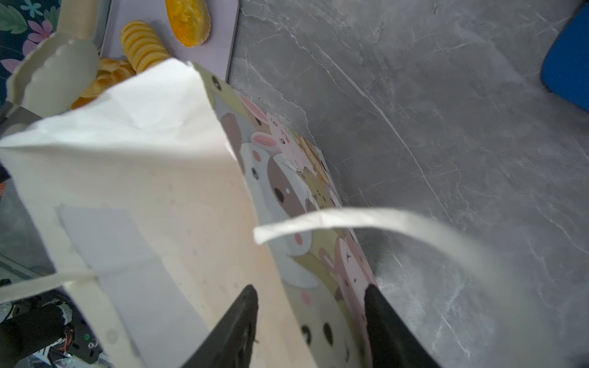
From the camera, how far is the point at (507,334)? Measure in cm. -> 28.4 cm.
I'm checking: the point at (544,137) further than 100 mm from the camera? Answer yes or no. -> Yes.
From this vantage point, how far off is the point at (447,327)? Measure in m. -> 0.295 m.
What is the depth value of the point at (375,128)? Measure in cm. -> 33.1 cm.
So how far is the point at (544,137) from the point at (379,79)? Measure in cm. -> 24.7 cm.
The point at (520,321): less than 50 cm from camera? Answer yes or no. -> Yes.
